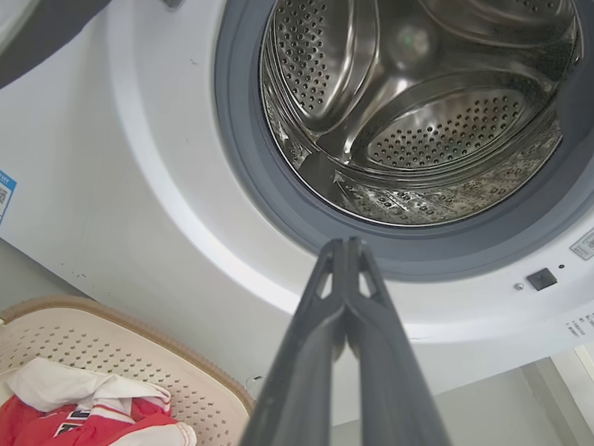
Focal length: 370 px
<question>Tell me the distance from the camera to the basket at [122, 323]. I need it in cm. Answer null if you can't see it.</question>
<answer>40.8</answer>
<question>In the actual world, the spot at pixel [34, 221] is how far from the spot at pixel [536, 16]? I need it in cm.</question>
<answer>72.7</answer>
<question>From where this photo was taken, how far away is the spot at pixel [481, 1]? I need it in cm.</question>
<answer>52.6</answer>
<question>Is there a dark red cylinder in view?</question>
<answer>No.</answer>
